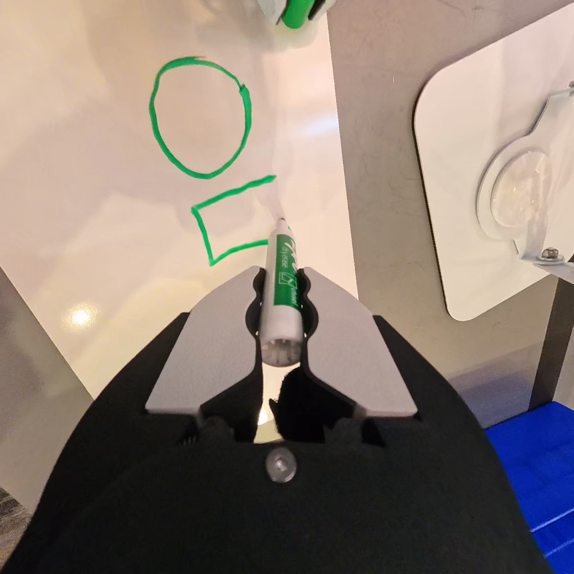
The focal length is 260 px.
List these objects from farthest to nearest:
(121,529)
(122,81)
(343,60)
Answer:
1. (343,60)
2. (122,81)
3. (121,529)

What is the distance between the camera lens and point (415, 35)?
6.78 inches

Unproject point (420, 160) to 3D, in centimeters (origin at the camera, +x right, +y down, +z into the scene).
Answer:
(10.3, -9.8, 20.1)

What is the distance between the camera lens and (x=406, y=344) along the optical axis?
8.4 centimetres

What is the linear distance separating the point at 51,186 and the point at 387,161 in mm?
222

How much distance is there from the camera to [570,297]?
31.7 cm

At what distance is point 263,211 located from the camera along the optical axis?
7.20 inches

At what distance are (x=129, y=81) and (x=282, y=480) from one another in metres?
0.20

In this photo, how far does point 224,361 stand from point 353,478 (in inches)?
1.70

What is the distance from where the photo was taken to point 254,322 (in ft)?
0.34

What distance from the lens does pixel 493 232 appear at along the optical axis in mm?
239

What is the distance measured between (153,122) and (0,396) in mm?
214

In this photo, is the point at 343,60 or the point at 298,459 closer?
the point at 298,459

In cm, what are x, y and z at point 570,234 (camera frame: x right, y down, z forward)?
(29.5, -5.4, 27.3)

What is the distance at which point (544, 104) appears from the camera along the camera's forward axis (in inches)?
8.39

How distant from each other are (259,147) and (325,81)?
0.06 metres

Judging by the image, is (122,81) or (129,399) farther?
(122,81)

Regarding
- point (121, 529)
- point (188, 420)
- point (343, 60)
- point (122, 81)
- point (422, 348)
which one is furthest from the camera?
point (422, 348)

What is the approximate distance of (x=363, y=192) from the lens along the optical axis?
0.20 meters

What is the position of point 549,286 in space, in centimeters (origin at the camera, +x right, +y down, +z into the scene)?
(29.9, 0.0, 29.9)

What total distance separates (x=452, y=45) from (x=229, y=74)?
159 mm

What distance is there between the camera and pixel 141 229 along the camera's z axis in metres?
0.16

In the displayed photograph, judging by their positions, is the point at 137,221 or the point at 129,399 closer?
the point at 129,399
